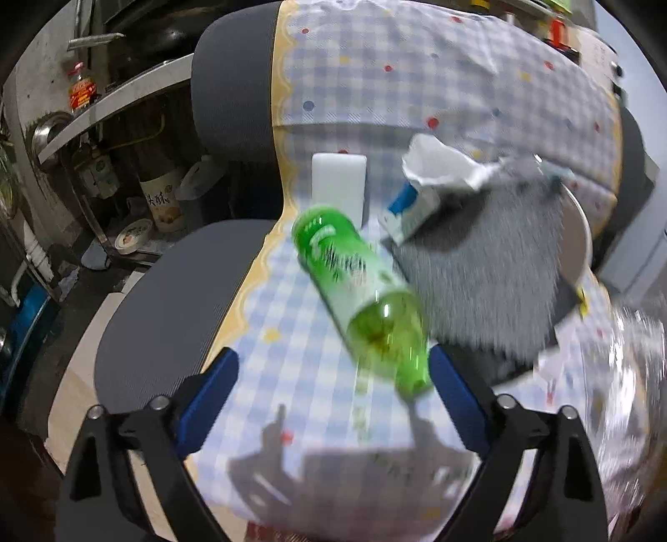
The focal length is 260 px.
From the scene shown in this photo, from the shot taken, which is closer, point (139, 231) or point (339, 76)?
point (339, 76)

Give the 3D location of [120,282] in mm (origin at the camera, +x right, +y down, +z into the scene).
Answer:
(-992, 5, 895)

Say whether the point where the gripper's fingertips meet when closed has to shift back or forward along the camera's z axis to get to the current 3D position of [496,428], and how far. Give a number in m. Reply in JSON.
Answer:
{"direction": "back", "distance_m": 0.074}

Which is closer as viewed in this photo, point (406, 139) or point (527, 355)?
point (527, 355)

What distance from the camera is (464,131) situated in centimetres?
25.6

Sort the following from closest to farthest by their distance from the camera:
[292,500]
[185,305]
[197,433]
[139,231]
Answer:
1. [197,433]
2. [292,500]
3. [185,305]
4. [139,231]

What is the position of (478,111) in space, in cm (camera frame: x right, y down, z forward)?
(18.3, -21.4, 23.2)

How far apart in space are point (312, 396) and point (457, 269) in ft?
0.556

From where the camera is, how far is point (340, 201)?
331 mm

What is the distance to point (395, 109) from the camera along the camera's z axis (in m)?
0.265

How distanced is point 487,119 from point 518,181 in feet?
0.371

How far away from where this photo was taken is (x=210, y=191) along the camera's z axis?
746 mm

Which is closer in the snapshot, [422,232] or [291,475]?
[291,475]

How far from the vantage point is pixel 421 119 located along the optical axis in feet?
0.863

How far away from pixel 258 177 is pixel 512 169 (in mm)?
354

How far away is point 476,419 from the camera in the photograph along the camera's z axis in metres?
0.065

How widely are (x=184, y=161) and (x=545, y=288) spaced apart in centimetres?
116.9

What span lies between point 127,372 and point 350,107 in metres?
0.399

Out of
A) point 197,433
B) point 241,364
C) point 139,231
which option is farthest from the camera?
point 139,231

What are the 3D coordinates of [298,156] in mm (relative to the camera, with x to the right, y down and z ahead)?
(-49, -177, 331)

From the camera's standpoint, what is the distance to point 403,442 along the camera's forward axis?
155mm

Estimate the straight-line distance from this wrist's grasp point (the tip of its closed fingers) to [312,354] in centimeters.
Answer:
9.1

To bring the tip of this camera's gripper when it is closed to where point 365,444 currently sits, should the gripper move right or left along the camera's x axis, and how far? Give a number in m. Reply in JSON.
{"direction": "right", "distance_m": 0.023}

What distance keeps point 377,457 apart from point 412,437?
0.030 meters

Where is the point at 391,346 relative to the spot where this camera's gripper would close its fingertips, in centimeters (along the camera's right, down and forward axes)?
(4.0, 0.9, 3.6)

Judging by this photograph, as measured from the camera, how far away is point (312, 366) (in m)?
0.206

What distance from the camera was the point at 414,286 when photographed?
0.249 m
